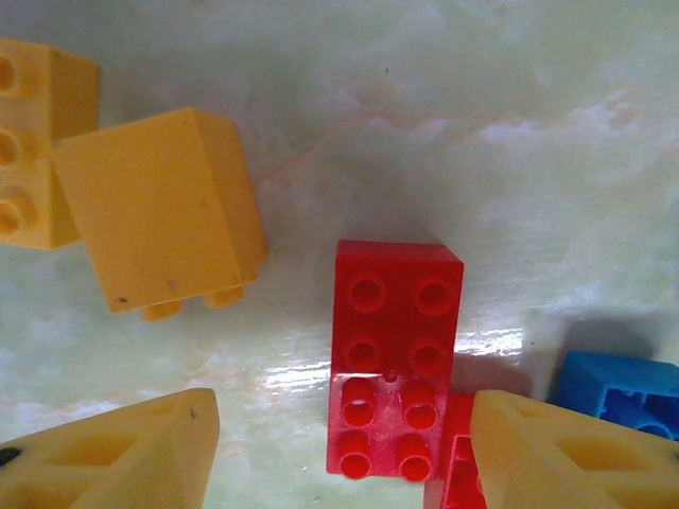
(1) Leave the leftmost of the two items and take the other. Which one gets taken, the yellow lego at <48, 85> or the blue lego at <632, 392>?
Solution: The blue lego
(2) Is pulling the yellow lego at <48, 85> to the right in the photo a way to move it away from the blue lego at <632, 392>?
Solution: No
